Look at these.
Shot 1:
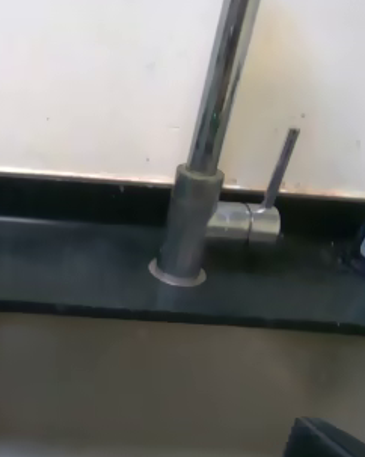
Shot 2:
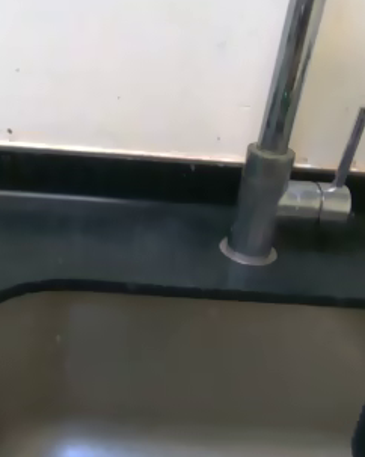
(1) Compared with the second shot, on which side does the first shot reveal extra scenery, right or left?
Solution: right
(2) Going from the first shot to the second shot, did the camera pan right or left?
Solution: left
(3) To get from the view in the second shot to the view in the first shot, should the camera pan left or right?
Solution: right
